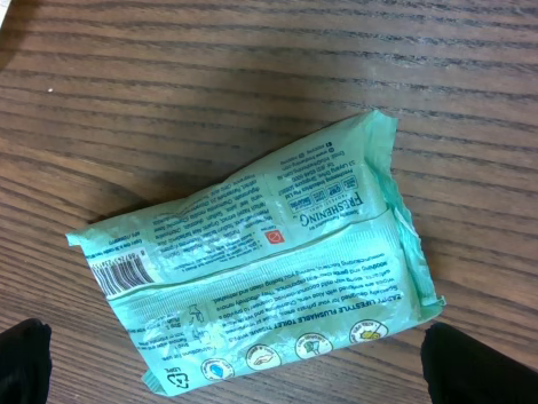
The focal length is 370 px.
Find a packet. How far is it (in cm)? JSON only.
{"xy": [260, 274], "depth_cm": 12.6}
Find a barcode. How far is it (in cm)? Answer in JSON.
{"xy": [119, 272], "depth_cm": 13.5}
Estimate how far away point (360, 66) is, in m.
0.129
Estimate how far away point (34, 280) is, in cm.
17.2
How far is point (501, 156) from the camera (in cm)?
12.8
